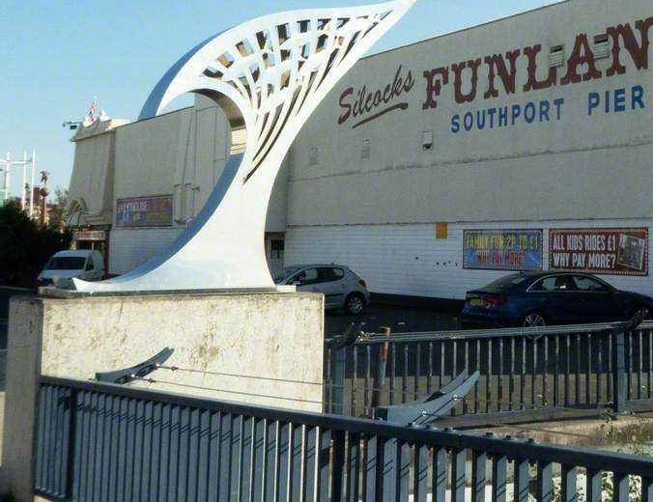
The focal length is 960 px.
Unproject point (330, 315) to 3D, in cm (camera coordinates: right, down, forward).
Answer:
(14, 179, 2721)

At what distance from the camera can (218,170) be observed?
3985 centimetres

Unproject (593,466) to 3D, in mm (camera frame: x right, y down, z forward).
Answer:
(980, 793, 3505)

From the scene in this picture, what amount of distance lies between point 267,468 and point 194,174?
3780cm

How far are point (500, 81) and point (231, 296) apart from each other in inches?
804

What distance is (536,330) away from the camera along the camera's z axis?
9.22 m

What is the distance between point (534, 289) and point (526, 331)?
10891 mm

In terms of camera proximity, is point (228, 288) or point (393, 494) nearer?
point (393, 494)

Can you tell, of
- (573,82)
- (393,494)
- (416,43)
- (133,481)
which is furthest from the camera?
(416,43)

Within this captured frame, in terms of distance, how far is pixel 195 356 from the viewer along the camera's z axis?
7.75 meters

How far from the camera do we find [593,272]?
2410 cm

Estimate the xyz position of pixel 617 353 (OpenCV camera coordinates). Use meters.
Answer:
(2.88, 1.02, 9.39)

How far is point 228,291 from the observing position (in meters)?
8.21

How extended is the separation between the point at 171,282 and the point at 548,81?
19294 millimetres

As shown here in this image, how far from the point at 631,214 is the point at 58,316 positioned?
18.3m

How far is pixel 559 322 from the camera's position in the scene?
65.4 feet

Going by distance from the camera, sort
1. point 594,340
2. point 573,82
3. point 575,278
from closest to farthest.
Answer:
point 594,340, point 575,278, point 573,82

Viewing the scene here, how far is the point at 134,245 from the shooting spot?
48.3 m

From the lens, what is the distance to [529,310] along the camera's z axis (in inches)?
774

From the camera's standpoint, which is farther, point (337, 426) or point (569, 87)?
point (569, 87)

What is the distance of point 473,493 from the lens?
397 centimetres

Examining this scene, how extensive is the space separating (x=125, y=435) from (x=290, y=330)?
2.15 metres

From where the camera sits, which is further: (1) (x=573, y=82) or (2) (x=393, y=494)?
(1) (x=573, y=82)
